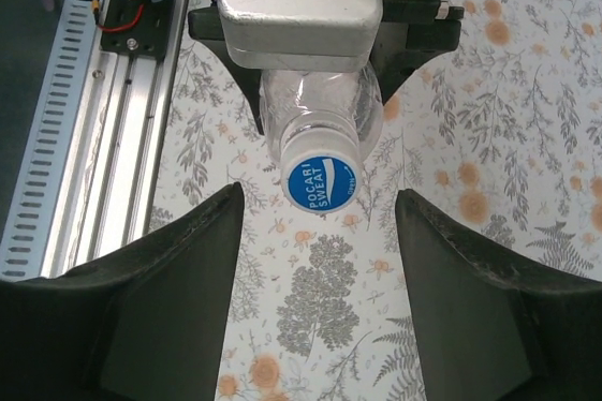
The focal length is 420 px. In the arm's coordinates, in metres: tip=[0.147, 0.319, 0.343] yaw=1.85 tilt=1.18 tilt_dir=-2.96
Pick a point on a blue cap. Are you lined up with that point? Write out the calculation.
Blue cap: at (322, 177)
Where the gripper would land if it went straight down: (316, 199)
Offset right in the picture ≈ 0.001 m
Offset up in the picture ≈ 0.007 m
Picture right, in the arm's axes = (cos(yaw), sin(yaw)) = (cos(1.85), sin(1.85)) = (-0.276, 0.961)
Picture up, in the arm's axes = (-sin(yaw), cos(yaw)) = (-0.961, -0.276)
Move = offset right * picture right + offset up * picture up = 0.001 * (-0.276, 0.961) + 0.007 * (-0.961, -0.276) = (-0.007, -0.001) m
Goal = tip + move = (0.147, 0.319) + (-0.007, -0.001) = (0.140, 0.318) m
Length of the move = sqrt((-0.007)^2 + (-0.001)^2) = 0.007 m
Lined up (within 0.02 m)? 0.007 < 0.02, so yes
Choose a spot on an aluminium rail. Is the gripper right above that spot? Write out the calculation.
Aluminium rail: at (97, 102)
Where the gripper would land if it went straight down: (316, 199)
Offset right in the picture ≈ -0.179 m
Offset up in the picture ≈ 0.152 m
Picture right, in the arm's axes = (cos(yaw), sin(yaw)) = (cos(1.85), sin(1.85)) = (-0.276, 0.961)
Picture up, in the arm's axes = (-sin(yaw), cos(yaw)) = (-0.961, -0.276)
Move = offset right * picture right + offset up * picture up = -0.179 * (-0.276, 0.961) + 0.152 * (-0.961, -0.276) = (-0.097, -0.214) m
Goal = tip + move = (0.147, 0.319) + (-0.097, -0.214) = (0.050, 0.105) m
Length of the move = sqrt((-0.097)^2 + (-0.214)^2) = 0.235 m
Lined up (within 0.02 m)? 0.235 >= 0.02, so no
